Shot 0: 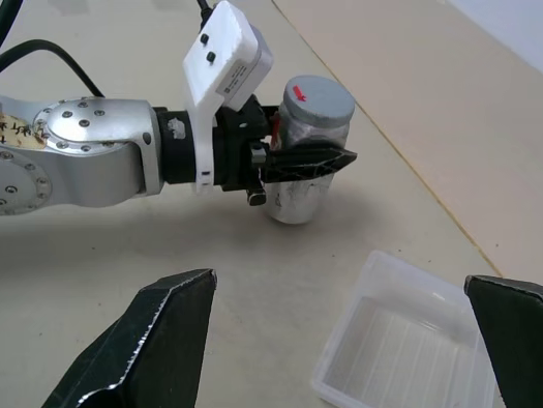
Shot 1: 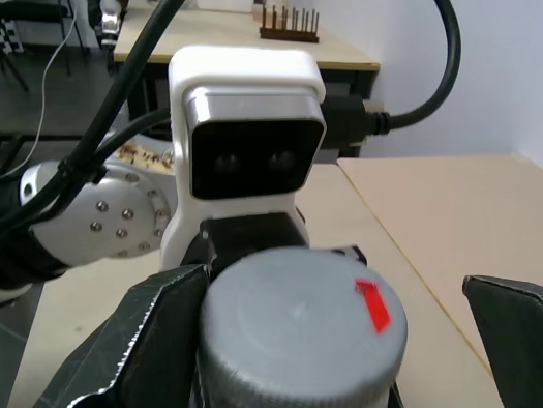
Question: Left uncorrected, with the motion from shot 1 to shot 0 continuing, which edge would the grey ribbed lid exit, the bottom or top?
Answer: top

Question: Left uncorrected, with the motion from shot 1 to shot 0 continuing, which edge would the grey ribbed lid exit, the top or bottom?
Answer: top

